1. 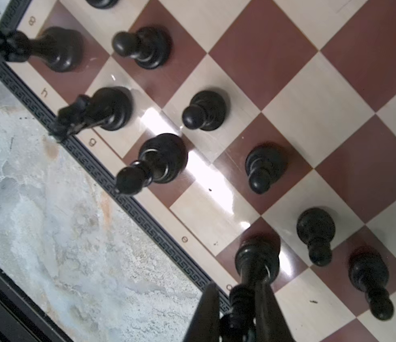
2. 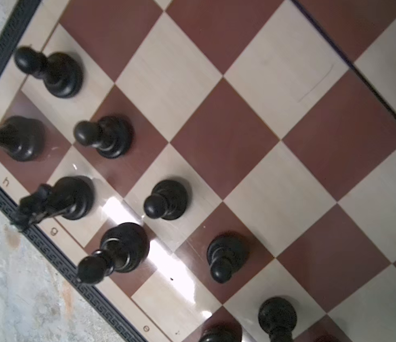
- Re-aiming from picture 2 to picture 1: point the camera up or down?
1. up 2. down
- 2
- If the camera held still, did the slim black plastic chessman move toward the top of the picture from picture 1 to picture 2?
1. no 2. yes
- 1
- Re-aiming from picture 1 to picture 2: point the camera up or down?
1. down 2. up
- 2
